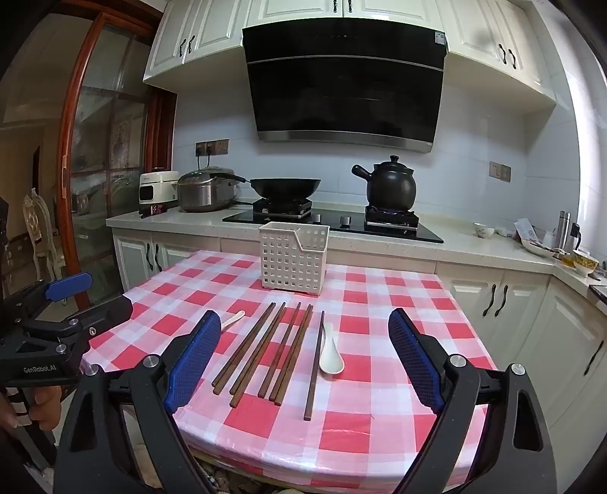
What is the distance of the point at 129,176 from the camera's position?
121.1cm

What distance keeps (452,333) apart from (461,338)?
2.3cm

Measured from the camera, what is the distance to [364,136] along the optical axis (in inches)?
40.32

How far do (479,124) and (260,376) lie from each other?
153.5cm

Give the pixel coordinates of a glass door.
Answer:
(103, 152)

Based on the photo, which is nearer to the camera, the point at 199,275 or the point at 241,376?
the point at 241,376

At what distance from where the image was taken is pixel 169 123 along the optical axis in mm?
1269

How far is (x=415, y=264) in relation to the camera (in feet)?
2.204

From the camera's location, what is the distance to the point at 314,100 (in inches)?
36.76

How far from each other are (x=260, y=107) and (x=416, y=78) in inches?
29.96

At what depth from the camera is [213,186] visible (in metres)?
1.030

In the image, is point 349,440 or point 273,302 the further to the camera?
point 273,302

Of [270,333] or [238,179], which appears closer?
[270,333]

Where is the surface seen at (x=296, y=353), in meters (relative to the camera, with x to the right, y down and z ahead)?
(-0.013, 0.159, 0.338)

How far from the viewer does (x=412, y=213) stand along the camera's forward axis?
840mm

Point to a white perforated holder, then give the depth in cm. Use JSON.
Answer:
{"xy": [294, 258], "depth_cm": 51.3}

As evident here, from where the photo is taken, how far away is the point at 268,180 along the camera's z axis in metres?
0.877

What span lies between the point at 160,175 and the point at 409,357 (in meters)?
1.418

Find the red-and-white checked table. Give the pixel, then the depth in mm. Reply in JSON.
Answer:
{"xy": [379, 418], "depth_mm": 222}

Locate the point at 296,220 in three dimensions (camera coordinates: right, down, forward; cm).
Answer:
(-3.1, -11.5, 87.9)
